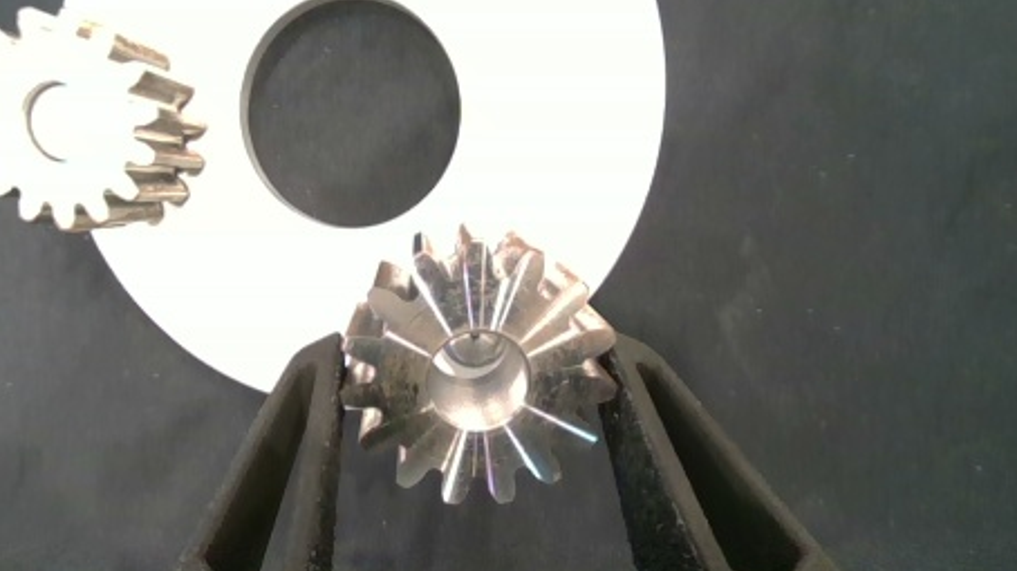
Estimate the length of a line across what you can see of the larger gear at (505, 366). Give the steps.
True size ~ 3.7 cm
Edges: (350, 366), (599, 366)
Size in pixels = 599 - 350 = 249 px
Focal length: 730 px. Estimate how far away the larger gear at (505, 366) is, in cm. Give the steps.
Depth = focal length * true size / size in pixels = 730 * 3.7 / 249 = 10.8 cm
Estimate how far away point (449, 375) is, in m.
0.11
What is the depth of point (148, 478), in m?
0.20
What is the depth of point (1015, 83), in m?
0.15
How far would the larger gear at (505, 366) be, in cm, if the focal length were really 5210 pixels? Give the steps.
Depth = focal length * true size / size in pixels = 5210 * 3.7 / 249 = 77.4 cm
